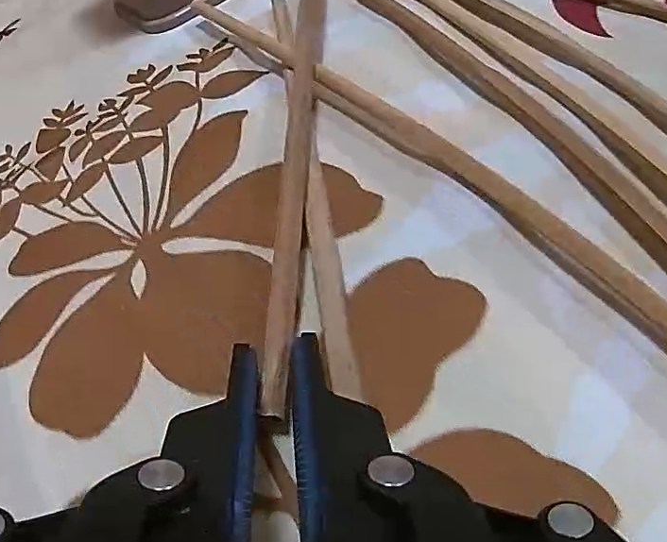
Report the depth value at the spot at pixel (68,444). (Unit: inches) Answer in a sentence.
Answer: From the lens, the spot at pixel (68,444) is about 5.4 in away.
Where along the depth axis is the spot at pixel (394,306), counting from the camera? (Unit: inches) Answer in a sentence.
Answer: The estimated depth of the spot at pixel (394,306) from the camera is 5.5 in.
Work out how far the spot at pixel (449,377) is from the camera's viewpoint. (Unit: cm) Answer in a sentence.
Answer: The spot at pixel (449,377) appears at a camera distance of 12.8 cm.
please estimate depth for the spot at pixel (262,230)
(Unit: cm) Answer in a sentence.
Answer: The distance between the lens and the spot at pixel (262,230) is 16.4 cm.
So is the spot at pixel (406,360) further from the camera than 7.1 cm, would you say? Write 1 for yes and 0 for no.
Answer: 1
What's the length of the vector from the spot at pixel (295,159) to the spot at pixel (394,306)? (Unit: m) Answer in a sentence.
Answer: The segment joining the spot at pixel (295,159) and the spot at pixel (394,306) has a length of 0.058 m.
